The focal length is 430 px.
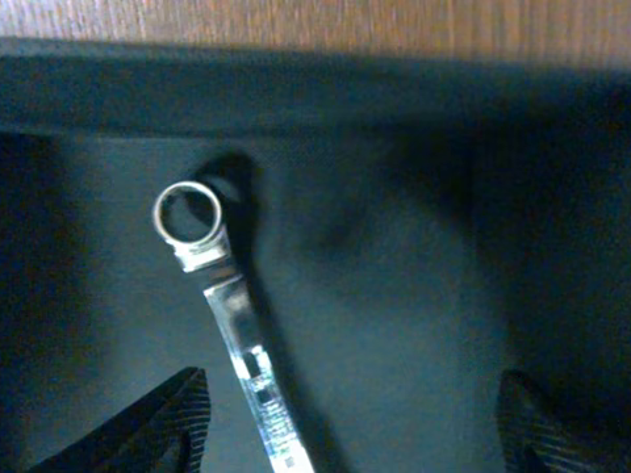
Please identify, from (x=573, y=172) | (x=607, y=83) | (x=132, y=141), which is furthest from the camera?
(x=132, y=141)

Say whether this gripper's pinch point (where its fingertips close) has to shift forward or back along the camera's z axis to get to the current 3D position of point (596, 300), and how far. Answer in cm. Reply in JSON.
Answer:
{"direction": "back", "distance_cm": 2.0}

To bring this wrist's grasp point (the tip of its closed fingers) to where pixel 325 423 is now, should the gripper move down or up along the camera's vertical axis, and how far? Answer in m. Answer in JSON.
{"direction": "down", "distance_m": 0.026}

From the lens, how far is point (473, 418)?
133mm

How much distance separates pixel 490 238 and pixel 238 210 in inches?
2.90

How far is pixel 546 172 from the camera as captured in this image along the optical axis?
8.9 centimetres

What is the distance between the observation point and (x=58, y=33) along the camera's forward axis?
0.409 feet

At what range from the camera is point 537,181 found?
92 mm

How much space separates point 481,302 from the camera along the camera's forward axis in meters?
0.12

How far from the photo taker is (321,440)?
13.8 centimetres

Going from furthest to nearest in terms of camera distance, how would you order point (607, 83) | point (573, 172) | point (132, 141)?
point (132, 141) → point (573, 172) → point (607, 83)

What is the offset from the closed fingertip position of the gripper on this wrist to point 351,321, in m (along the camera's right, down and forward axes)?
(0.003, -0.008, 0.039)

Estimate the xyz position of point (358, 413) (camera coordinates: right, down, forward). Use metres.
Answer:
(0.014, 0.057, 0.137)

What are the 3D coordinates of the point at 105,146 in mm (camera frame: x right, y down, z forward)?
(-59, -26, 126)

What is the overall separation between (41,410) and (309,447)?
0.08 meters

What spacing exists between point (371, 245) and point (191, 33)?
81 millimetres

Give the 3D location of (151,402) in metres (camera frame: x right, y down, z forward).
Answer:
(-0.029, 0.029, 0.078)

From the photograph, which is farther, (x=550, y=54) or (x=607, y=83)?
(x=550, y=54)

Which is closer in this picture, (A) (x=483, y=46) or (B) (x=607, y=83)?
(B) (x=607, y=83)

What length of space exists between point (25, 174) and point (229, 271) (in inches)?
2.47

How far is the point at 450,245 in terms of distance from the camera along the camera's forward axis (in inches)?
5.20

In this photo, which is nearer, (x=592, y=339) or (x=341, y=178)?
(x=592, y=339)

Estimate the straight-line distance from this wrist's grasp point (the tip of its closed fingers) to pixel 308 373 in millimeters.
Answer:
43

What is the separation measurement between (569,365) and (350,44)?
0.10m

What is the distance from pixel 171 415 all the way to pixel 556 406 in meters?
0.07

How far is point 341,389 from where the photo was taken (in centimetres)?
13.6

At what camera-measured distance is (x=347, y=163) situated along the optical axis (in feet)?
0.42
